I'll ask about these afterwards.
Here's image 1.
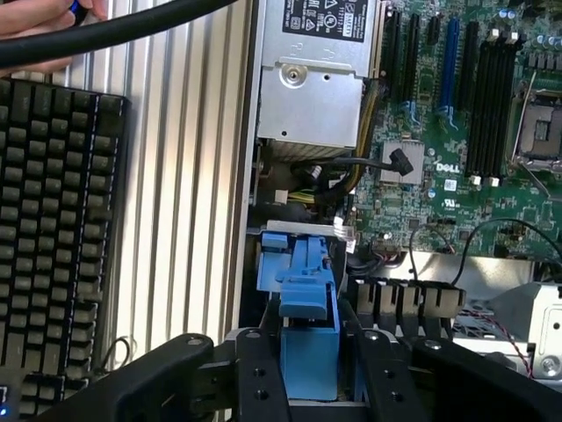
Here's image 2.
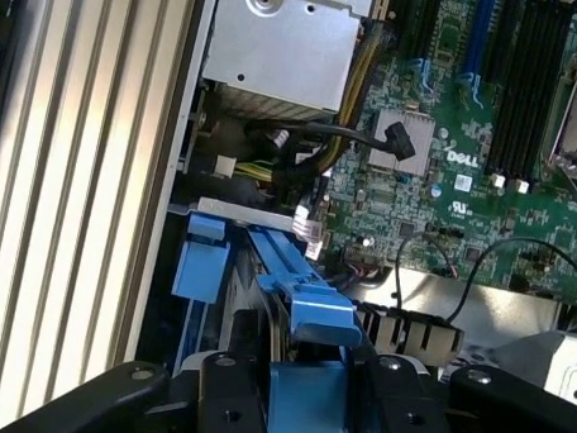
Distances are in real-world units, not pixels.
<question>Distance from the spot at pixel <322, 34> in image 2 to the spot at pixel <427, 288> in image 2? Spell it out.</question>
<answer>twenty-six centimetres</answer>
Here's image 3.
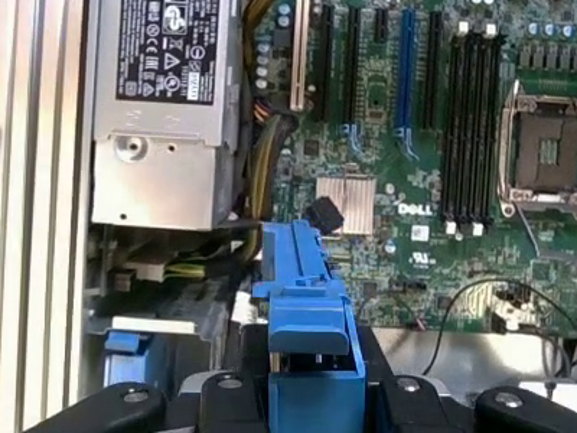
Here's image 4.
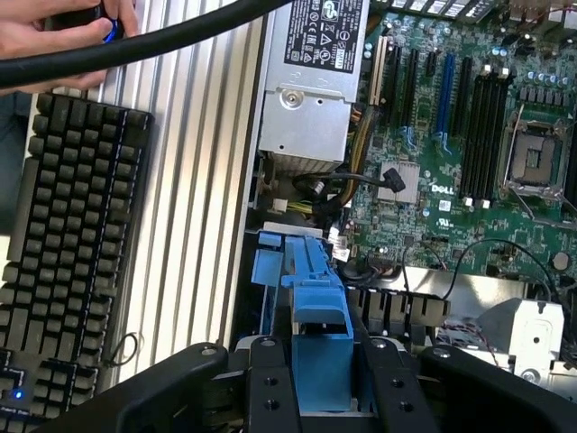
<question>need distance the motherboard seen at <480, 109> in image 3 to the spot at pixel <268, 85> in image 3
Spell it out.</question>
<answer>sixteen centimetres</answer>
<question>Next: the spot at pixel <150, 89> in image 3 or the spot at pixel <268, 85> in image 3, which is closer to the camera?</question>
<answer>the spot at pixel <150, 89> in image 3</answer>
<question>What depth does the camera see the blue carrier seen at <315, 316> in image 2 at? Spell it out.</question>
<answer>twelve centimetres</answer>
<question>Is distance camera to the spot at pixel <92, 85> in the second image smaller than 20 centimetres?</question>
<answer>no</answer>
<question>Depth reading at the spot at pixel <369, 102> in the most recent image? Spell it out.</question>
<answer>forty centimetres</answer>
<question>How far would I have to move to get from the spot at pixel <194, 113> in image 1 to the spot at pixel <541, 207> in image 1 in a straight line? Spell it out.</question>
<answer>forty centimetres</answer>
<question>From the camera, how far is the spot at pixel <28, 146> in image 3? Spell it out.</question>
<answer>forty-five centimetres</answer>
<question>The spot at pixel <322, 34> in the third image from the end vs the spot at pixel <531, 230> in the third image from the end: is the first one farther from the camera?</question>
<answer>no</answer>
